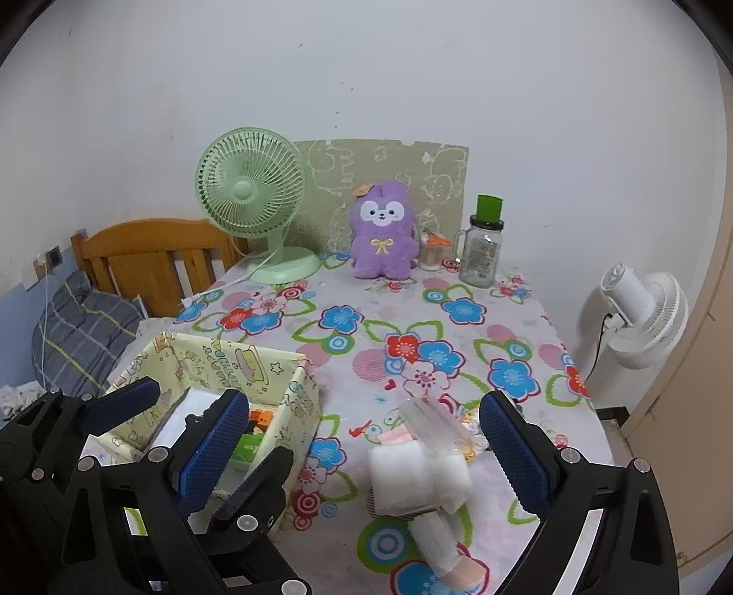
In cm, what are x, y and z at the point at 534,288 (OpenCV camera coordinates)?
(46.8, -2.9, 72.1)

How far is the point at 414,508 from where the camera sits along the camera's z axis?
0.20 meters

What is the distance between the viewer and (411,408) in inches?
11.87

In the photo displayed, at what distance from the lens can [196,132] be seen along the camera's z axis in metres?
0.60

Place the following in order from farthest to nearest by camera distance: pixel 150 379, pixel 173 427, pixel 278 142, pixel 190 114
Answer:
pixel 190 114 → pixel 278 142 → pixel 173 427 → pixel 150 379

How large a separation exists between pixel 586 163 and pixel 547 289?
37.2 cm

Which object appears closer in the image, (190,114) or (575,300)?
(190,114)

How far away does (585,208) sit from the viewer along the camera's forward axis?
1.919 feet

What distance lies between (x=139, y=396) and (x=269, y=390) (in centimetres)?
17.6

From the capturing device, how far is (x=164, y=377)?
282 mm

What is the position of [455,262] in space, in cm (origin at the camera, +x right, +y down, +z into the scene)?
(21.9, -8.8, 69.6)

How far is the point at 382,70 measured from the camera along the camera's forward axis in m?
0.51

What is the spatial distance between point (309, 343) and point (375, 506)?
26.6cm

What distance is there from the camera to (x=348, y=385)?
36.0 cm

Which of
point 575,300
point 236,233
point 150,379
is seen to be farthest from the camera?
point 575,300

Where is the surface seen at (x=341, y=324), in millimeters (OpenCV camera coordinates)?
(-41, 44, 473)

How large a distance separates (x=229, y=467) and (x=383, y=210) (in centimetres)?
53.4

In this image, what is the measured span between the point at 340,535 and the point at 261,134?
56.1 centimetres

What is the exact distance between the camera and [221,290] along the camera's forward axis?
57.7cm

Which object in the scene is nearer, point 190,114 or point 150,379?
point 150,379

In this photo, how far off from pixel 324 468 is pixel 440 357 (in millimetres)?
226

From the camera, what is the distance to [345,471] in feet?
0.84

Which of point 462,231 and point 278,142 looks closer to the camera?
point 278,142
